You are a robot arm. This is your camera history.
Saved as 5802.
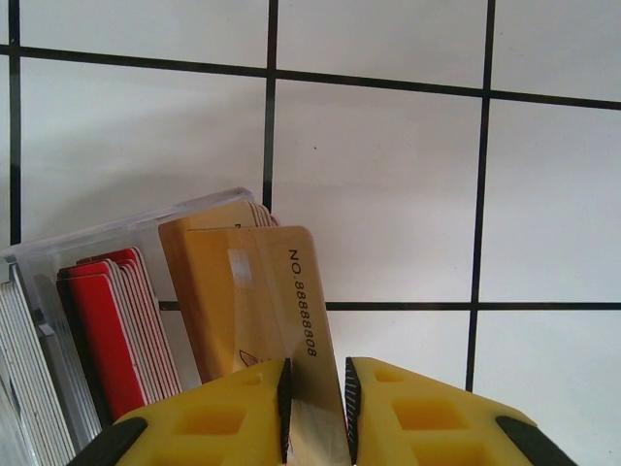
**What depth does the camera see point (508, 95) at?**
18.0 cm

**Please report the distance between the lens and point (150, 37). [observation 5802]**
15.5 cm

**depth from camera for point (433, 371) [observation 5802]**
18.2 cm

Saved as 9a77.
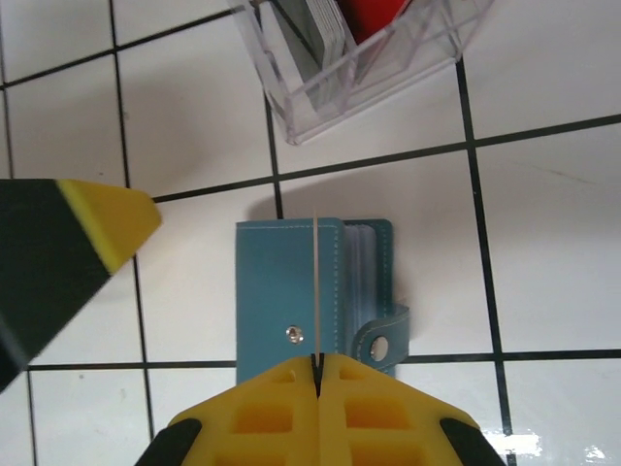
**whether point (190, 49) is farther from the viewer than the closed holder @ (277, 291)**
yes

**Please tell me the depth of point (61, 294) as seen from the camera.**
11.8 cm

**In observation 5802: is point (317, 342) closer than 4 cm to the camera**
no

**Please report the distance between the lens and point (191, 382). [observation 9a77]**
22.6 cm

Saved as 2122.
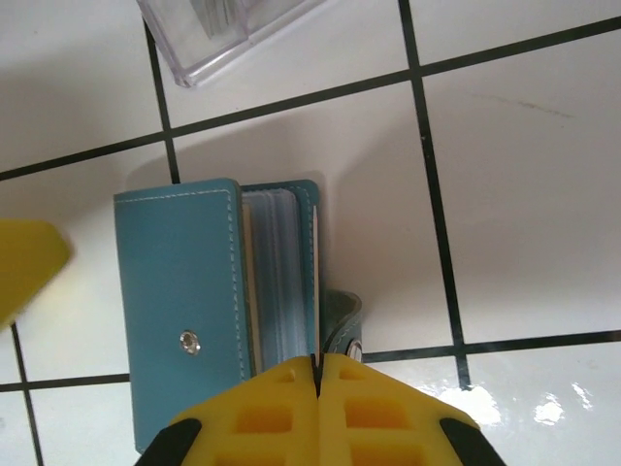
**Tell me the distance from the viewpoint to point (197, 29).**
15.1 cm

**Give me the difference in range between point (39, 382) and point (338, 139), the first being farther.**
4.0 cm

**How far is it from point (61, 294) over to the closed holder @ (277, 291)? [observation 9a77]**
8.7 cm

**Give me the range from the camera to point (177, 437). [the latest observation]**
5.9 cm

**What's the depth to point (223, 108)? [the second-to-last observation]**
22.0 cm

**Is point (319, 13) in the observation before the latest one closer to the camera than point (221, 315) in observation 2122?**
no

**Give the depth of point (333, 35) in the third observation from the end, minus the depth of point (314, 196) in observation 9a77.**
-3.8 cm

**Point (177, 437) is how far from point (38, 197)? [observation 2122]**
16.3 cm

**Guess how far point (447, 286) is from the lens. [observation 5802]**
18.1 cm

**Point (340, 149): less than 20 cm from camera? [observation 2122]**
yes

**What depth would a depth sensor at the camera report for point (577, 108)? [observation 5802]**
18.5 cm

